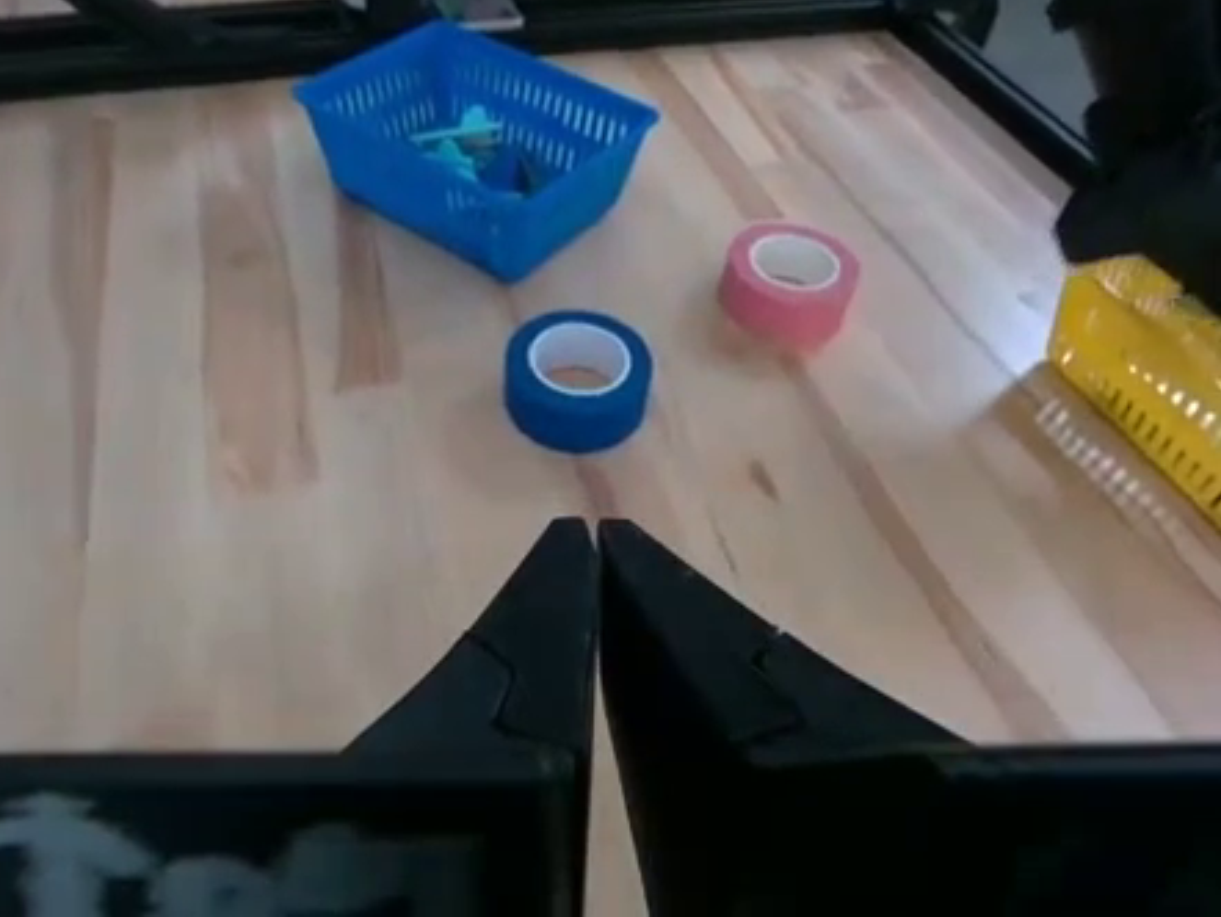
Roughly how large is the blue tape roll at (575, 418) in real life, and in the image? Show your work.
Physical size: about 5.8 cm
Edges: (506, 382), (650, 382)
Size in pixels = 650 - 506 = 144 px
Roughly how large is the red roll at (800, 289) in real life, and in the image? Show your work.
Physical size: about 5.9 cm
Edges: (727, 260), (847, 308)
Size in pixels = sqrt((847 - 727)^2 + (308 - 260)^2) = 129 px
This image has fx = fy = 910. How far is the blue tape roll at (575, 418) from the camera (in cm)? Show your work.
Distance = focal length * physical size / size in pixels = 910 * 5.8 / 144 = 36.7 cm
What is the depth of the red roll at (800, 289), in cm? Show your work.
Distance = focal length * physical size / size in pixels = 910 * 5.9 / 129 = 41.6 cm
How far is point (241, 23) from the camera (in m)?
0.578
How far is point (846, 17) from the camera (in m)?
0.640
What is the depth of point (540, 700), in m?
0.064
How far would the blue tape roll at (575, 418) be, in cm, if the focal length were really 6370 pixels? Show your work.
Distance = focal length * physical size / size in pixels = 6370 * 5.8 / 144 = 256.6 cm
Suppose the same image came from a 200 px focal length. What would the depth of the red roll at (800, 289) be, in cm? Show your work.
Distance = focal length * physical size / size in pixels = 200 * 5.9 / 129 = 9.1 cm
